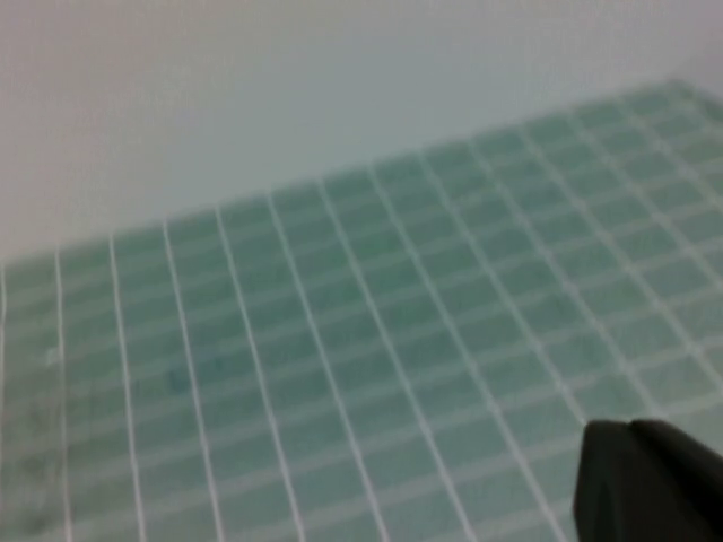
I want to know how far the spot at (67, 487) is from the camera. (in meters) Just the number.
0.462

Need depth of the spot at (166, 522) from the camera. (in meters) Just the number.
0.441

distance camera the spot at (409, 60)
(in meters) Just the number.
0.533

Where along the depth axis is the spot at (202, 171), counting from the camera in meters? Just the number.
0.558

